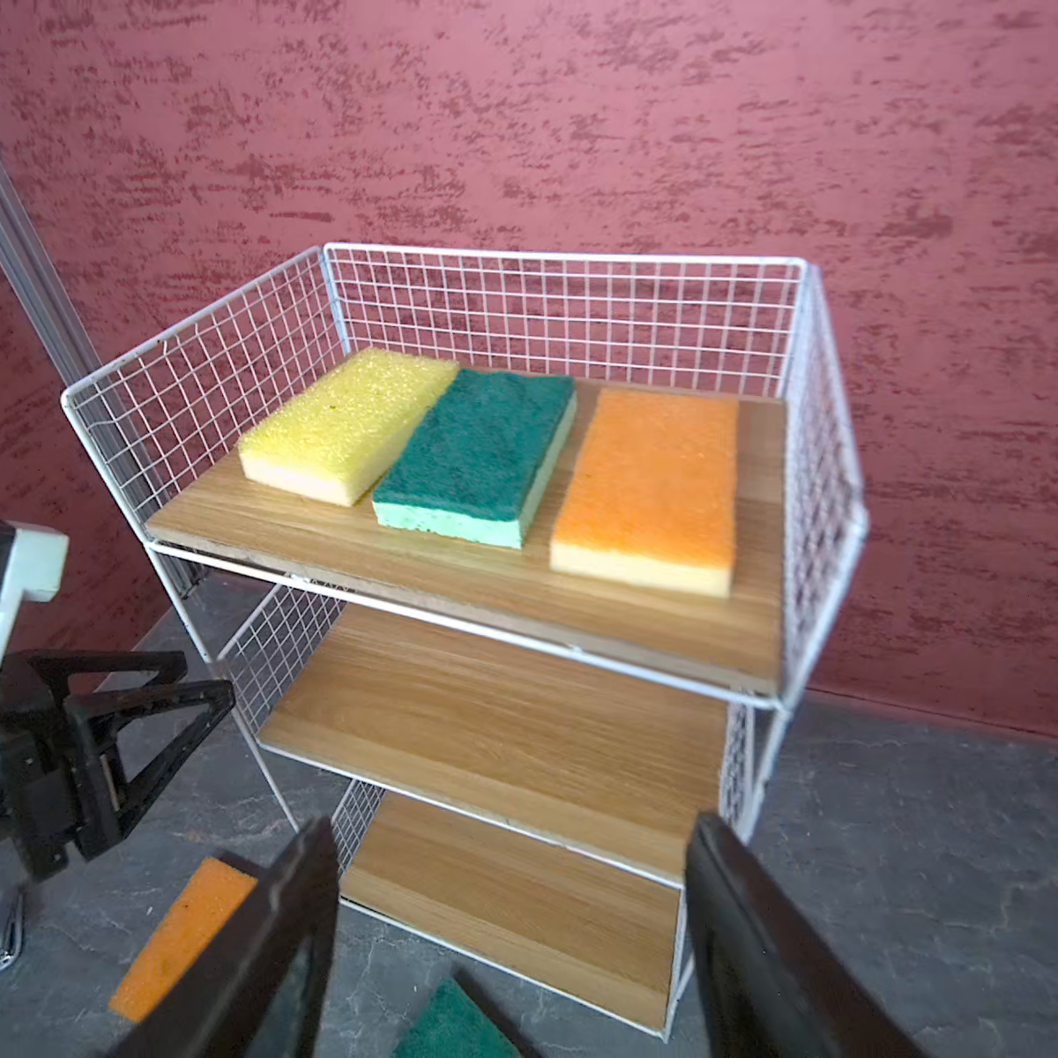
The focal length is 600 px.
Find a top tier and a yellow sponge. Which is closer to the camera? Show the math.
Top tier: pixel (709, 324), depth ≈ 47.5 cm
Yellow sponge: pixel (332, 438), depth ≈ 29.5 cm
Comparison: 29.5 < 47.5
Closer: yellow sponge
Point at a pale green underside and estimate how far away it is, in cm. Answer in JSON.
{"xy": [503, 534], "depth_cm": 25.3}
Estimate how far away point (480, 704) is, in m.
0.393
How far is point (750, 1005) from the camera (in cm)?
7.3
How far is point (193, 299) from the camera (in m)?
0.623
